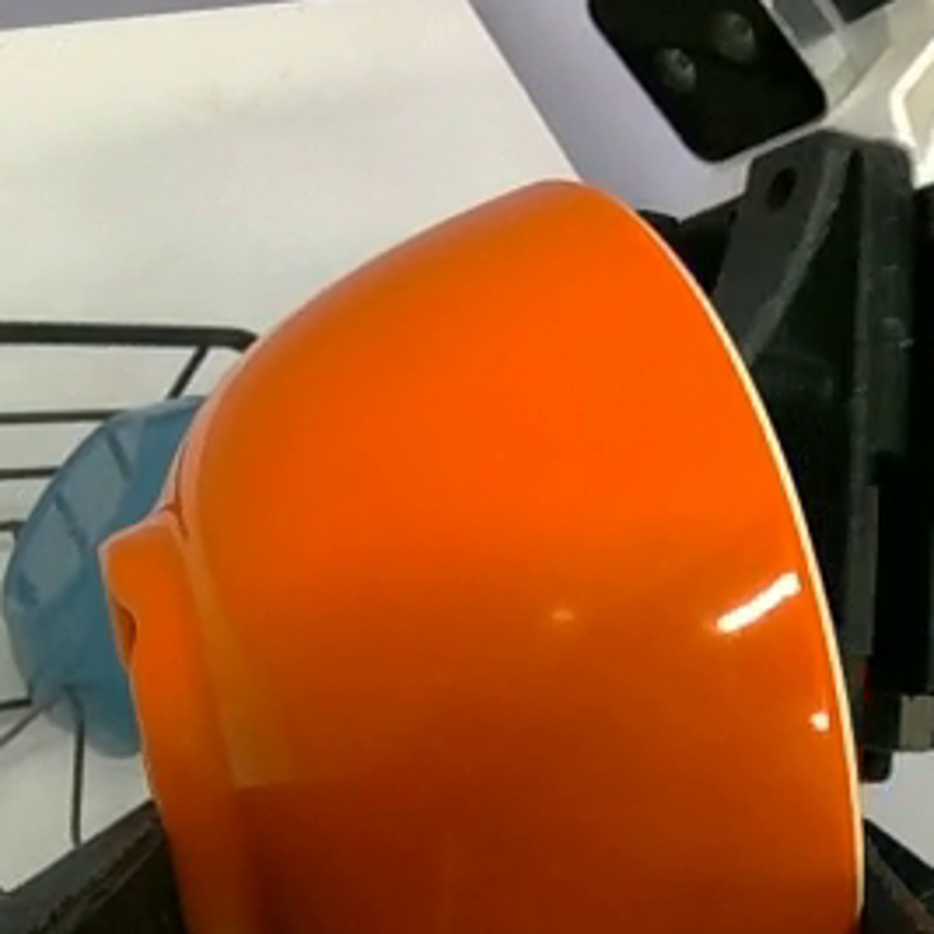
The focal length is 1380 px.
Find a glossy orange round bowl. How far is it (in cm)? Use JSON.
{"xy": [470, 603], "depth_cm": 11.5}
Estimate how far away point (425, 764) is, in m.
0.116
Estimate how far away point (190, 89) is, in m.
0.599
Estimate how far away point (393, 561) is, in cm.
11.7
